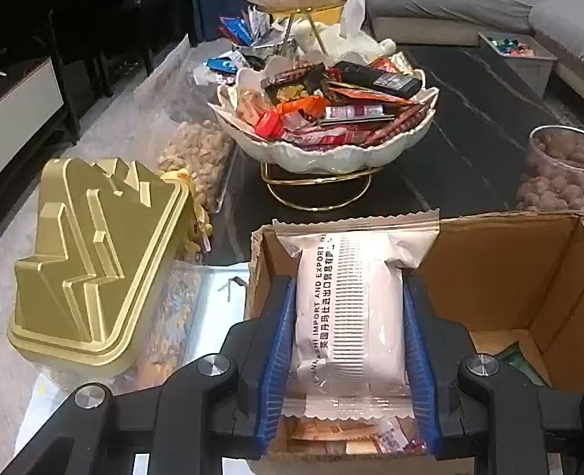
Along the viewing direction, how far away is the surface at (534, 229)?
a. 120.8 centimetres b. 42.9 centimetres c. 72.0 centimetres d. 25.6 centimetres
d
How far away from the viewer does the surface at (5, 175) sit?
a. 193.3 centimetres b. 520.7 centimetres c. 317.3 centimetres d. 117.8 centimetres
d
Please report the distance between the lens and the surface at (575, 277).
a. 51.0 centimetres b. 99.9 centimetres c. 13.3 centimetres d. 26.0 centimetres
d
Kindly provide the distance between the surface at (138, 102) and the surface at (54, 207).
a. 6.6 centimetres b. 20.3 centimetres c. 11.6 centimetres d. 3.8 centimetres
b
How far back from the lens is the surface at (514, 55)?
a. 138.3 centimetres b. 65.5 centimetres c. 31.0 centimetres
a
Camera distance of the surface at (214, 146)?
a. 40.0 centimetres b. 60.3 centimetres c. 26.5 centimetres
b
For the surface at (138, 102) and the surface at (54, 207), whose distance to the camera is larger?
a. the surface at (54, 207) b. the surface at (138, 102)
b
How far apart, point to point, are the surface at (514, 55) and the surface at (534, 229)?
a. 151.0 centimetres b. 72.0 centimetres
a
